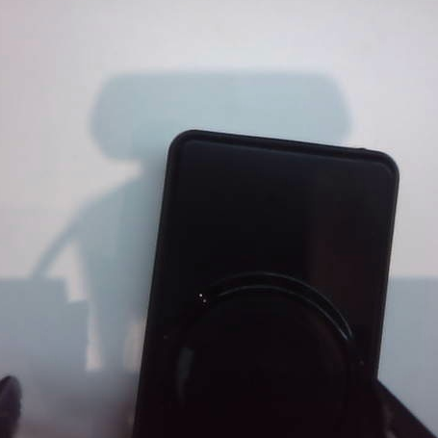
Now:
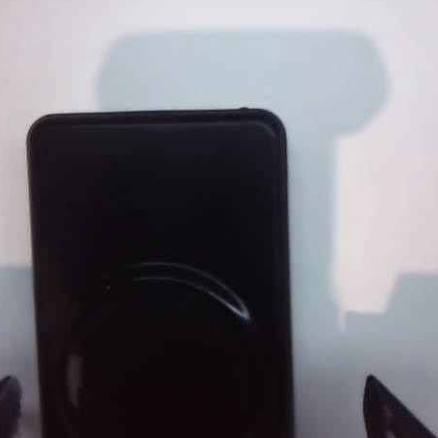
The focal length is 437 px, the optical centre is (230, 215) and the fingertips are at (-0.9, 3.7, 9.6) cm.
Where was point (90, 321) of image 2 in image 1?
[205, 319]
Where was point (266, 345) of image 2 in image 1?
[359, 358]
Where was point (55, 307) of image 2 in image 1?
[174, 303]
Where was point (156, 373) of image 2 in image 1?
[260, 372]
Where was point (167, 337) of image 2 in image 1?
[274, 340]
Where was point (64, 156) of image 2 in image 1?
[202, 168]
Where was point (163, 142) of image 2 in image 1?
[292, 169]
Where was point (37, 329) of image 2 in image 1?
[148, 323]
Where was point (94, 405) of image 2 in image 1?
[199, 397]
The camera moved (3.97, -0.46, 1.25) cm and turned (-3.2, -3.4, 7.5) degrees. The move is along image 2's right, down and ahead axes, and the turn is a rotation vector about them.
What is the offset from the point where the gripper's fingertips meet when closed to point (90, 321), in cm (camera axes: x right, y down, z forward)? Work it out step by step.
Match in image 1: (205, 319)
Lens distortion: small
Without the rotation = (205, 319) rotated by (3.2, 3.4, -7.5) degrees = (243, 294)
Disparity in x = 243 - 90 = 153 px
Pixels from centre = 243 - 230 = 13 px
Depth = (focal length · move right - pixels from centre · move ahead) / disparity = (437 · 3.97 - 13 · 1.25) / 153 = (1734.89 - 16.25) / 153 = 1718.64 / 153 = 11.2 cm
Right of the camera = (x - centre x) · depth / focal length = (90 - 230) · 11.2 / 437 = -3.6 cm
Down from the camera = (y - centre y) · depth / focal length = (321 - 215) · 11.2 / 437 = 2.7 cm
Offset = (right, down, depth) - fingertips = (-3.6, 2.7, 11.2) - (-0.9, 3.7, 9.6) = (-2.7, -1.0, 1.6) cm
Between the fingers? no
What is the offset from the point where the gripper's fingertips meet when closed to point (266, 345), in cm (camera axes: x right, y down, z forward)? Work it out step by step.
Match in image 1: (359, 358)
Lens distortion: small
Without the rotation = (359, 358) rotated by (3.2, 3.4, -7.5) degrees = (402, 314)
Disparity in x = 402 - 266 = 136 px
Pixels from centre = 402 - 230 = 172 px
Depth = (focal length · move right - pixels from centre · move ahead) / disparity = (437 · 3.97 - 172 · 1.25) / 136 = (1734.89 - 215) / 136 = 1519.89 / 136 = 11.2 cm
Right of the camera = (x - centre x) · depth / focal length = (266 - 230) · 11.2 / 437 = 0.9 cm
Down from the camera = (y - centre y) · depth / focal length = (345 - 215) · 11.2 / 437 = 3.3 cm
Offset = (right, down, depth) - fingertips = (0.9, 3.3, 11.2) - (-0.9, 3.7, 9.6) = (1.8, -0.4, 1.6) cm
Between the fingers? no
